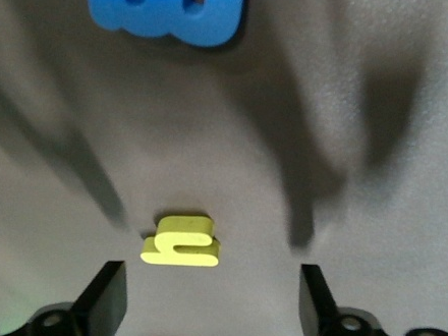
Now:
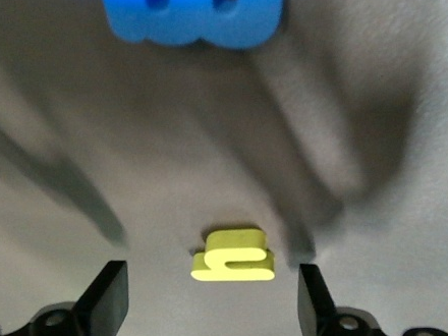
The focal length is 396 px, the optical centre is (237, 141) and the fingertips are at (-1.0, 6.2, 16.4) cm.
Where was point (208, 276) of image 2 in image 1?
[156, 259]
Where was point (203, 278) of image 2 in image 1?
[151, 260]
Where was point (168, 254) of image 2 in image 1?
[121, 235]
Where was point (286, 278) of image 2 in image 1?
[230, 266]
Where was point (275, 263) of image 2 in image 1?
[220, 250]
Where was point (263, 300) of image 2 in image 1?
[205, 287]
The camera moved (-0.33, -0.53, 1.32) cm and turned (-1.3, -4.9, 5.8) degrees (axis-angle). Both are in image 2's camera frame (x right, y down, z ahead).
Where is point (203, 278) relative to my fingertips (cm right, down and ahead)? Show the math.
Same point in image 1: (151, 260)
Lens distortion: small
Without the rotation = (151, 260) rotated by (1.3, 4.9, -5.8) degrees = (198, 255)
Shift in y = 255 - 278 = -23 px
Pixels from centre = 255 - 141 = 114 px
Depth = (focal length * move down - pixels from centre * move ahead) / shift = (396 * (-0.53) - 114 * 1.32) / (-23) = (-209.88 - 150.48) / (-23) = -360.36 / (-23) = 15.7 cm
Right of the camera = (x - centre x) * depth / focal length = (203 - 237) * 15.7 / 396 = -1.3 cm
Down from the camera = (y - centre y) * depth / focal length = (278 - 141) * 15.7 / 396 = 5.4 cm
From the fingertips = (right, down, depth) - fingertips = (-1.3, 5.4, 15.7) - (-1.0, 6.2, 16.4) = (-0.3, -0.8, -0.7) cm
Between the fingers? yes
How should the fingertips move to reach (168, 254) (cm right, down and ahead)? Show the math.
Same point in image 1: (121, 235)
Lens distortion: small
Without the rotation = (121, 235) rotated by (1.3, 4.9, -5.8) degrees = (167, 233)
Shift in y = 233 - 254 = -21 px
Pixels from centre = 233 - 141 = 92 px
Depth = (focal length * move down - pixels from centre * move ahead) / shift = (396 * (-0.53) - 92 * 1.32) / (-21) = (-209.88 - 121.44) / (-21) = -331.32 / (-21) = 15.8 cm
Right of the camera = (x - centre x) * depth / focal length = (168 - 237) * 15.8 / 396 = -2.8 cm
Down from the camera = (y - centre y) * depth / focal length = (254 - 141) * 15.8 / 396 = 4.5 cm
From the fingertips = (right, down, depth) - fingertips = (-2.8, 4.5, 15.8) - (-1.0, 6.2, 16.4) = (-1.8, -1.7, -0.6) cm
Between the fingers? no
